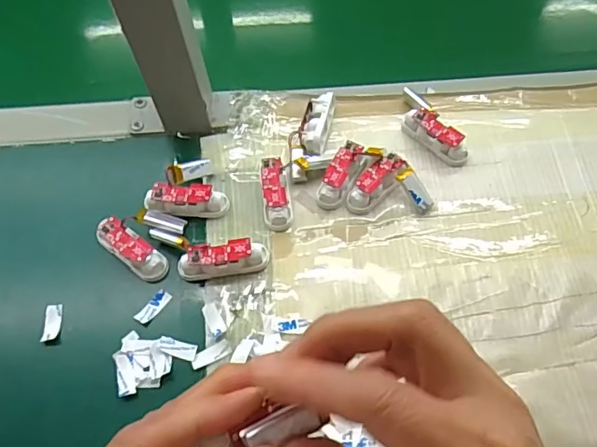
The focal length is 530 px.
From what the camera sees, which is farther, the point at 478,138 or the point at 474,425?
the point at 478,138

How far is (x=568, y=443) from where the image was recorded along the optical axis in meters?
0.31

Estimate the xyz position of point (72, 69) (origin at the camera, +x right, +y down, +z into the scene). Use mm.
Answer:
(-474, -326, 1144)

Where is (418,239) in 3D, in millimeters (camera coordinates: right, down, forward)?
(90, 12, 391)

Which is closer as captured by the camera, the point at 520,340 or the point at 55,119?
the point at 520,340

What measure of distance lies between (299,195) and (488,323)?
0.17 m

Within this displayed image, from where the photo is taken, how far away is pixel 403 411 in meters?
0.17

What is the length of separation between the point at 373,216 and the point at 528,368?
0.497ft

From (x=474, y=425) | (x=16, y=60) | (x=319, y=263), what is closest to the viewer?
(x=474, y=425)

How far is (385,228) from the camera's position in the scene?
1.306 ft

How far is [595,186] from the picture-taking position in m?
0.41

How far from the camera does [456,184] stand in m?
0.41

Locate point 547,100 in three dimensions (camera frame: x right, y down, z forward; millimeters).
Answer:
(218, -108, 450)

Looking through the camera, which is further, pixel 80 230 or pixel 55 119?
pixel 55 119

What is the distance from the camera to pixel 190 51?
15.36 inches

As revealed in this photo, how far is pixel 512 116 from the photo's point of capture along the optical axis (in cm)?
44.4

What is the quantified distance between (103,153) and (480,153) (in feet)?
1.03

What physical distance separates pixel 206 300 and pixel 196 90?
0.536 feet

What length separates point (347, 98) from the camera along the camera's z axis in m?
0.46

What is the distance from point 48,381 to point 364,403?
0.26 metres

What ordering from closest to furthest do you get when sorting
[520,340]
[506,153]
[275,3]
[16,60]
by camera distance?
[520,340]
[506,153]
[275,3]
[16,60]

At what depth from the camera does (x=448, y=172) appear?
42.2 cm

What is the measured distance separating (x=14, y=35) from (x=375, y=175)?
0.93 metres
